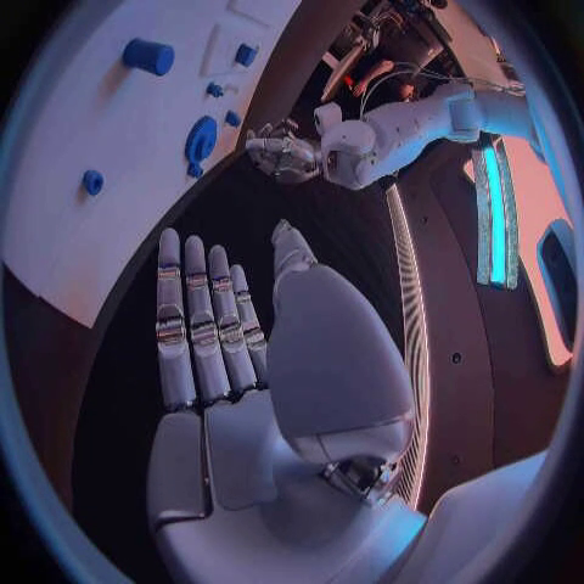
[request] Need to know the nearer one: the spot at (413, 267) or the spot at (198, 140).
[reply] spot at (198, 140)
[request] what's the real distance the spot at (413, 267) to the spot at (408, 287)
Use m. Round it. Just the number.
[reply] 0.25
[request] Let me know the depth of the spot at (187, 139). Use m. Round it. Just the number.
[reply] 0.16
[request] How far into the scene is the spot at (408, 287), counting from the camera? Use m. Round it. Just the number.
[reply] 1.26
[request] Roughly how far is the spot at (410, 298) from the spot at (409, 307) in the actual scene? Use m. Round it. Just the number.
[reply] 0.08
[request] What's the distance to the spot at (410, 298) from the camera position? Use m. Round it. Just the number.
[reply] 1.21
